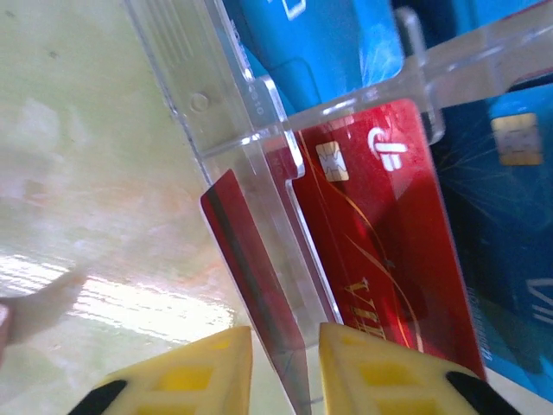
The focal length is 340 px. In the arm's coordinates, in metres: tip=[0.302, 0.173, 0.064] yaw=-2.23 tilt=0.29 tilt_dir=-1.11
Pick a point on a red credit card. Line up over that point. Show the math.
Red credit card: at (369, 196)
Going straight down, the gripper lands at: (267, 271)
Gap right in the picture ≈ 0.023 m
Gap up in the picture ≈ 0.039 m
Picture right, in the arm's axes = (cos(yaw), sin(yaw)) = (cos(-2.23), sin(-2.23)) = (-0.612, -0.790)
Picture up, in the arm's axes = (-sin(yaw), cos(yaw)) = (0.790, -0.612)
Move = gap right · picture right + gap up · picture up = 0.023 · (-0.612, -0.790) + 0.039 · (0.790, -0.612) = (0.017, -0.042) m
Target = tip + move = (0.302, 0.173) + (0.017, -0.042) = (0.319, 0.131) m
Length of the move = √(0.017² + (-0.042)²) = 0.045 m
Lined up to begin with (within 0.02 m)? 0.045 ≥ 0.02, so no
